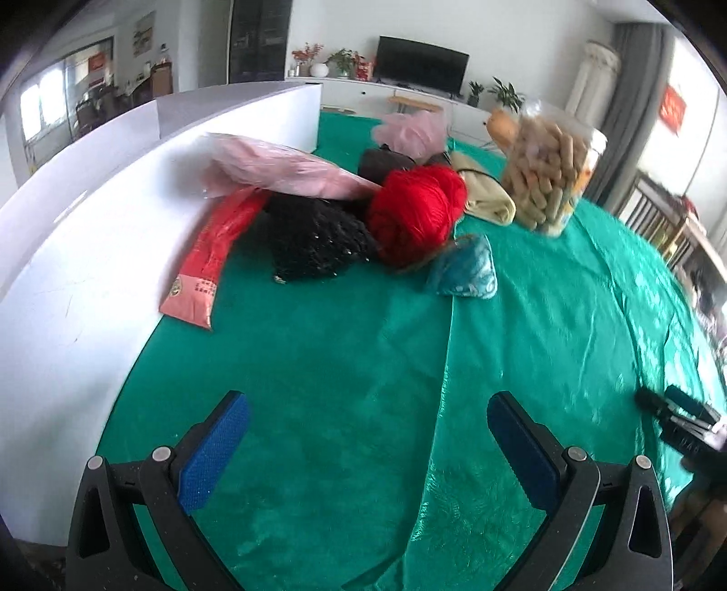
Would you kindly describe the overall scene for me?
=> A table with a green covering holds a cluster of small items, including a red bundle, a dark textured one and a clear container of tan pieces. A white curved surface runs along the left side, and a gripper's two fingers reach in from the bottom. Behind the table is a room with a television on a white cabinet and some plants.
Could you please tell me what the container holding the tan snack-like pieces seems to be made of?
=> It seems to be made of clear plastic.
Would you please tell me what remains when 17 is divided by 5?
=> The remainder is 2 when 17 is divided by 5.
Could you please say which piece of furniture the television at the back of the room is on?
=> On the white cabinet
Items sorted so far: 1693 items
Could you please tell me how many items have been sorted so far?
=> So far, 1693 items have been sorted.
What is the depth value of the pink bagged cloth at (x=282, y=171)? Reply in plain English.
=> The depth is 10.3 cm.
